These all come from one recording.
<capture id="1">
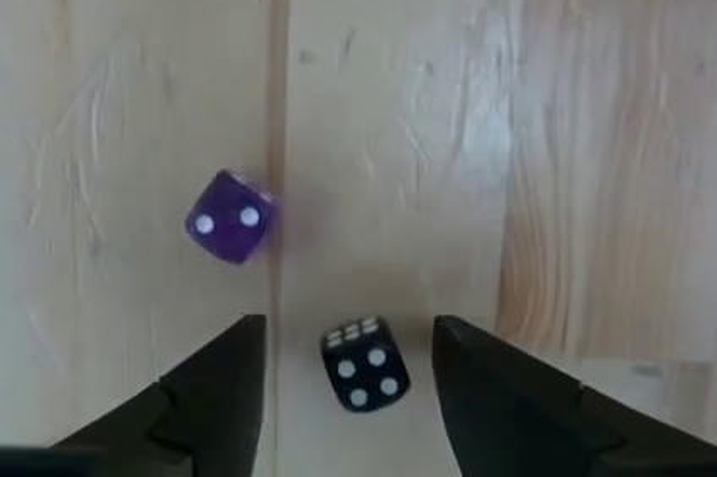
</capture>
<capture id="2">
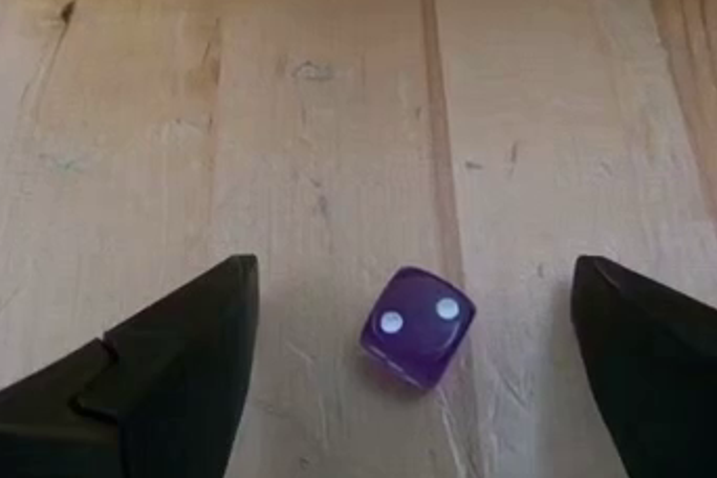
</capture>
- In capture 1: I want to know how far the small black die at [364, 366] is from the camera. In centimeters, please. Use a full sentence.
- By my estimate, the small black die at [364, 366] is 10.3cm from the camera.
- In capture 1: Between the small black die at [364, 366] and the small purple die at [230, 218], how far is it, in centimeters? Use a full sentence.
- The Euclidean distance from the small purple die at [230, 218] to the small black die at [364, 366] measures 3.7cm.
